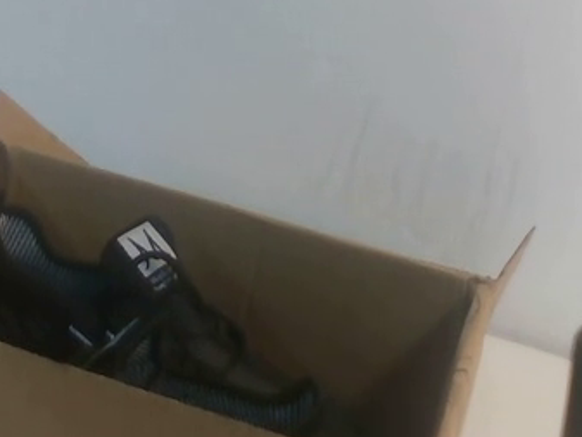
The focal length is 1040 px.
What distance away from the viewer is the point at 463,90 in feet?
2.473

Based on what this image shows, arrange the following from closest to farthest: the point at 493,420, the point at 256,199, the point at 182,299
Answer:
the point at 182,299 < the point at 493,420 < the point at 256,199

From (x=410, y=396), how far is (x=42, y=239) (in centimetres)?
23.2

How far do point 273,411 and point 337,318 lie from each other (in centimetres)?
10.4

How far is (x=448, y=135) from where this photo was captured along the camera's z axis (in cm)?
77.2

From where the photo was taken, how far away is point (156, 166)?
86.2 centimetres

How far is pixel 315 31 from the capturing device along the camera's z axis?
2.531ft

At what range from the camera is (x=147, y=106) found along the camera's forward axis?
2.750 feet

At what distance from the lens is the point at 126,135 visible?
85.5 cm

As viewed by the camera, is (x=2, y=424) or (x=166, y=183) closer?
(x=2, y=424)

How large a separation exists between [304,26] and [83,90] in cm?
19.8

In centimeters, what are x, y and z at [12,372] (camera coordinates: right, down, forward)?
(-11.5, 6.3, 42.6)

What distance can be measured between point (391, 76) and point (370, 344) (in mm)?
235

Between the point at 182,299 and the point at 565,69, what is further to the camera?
the point at 565,69

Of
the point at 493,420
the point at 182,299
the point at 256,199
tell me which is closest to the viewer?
the point at 182,299

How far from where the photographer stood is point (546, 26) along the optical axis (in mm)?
716

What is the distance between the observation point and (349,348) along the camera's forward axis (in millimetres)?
622

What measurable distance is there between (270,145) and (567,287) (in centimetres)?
25.0

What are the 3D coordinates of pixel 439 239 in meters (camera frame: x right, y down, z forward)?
(0.114, 0.016, 0.806)

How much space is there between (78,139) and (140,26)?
11.7 cm

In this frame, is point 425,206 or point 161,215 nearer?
point 161,215

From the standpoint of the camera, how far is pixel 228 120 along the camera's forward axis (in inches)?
32.54

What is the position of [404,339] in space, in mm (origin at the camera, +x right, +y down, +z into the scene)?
(66, 70, 610)
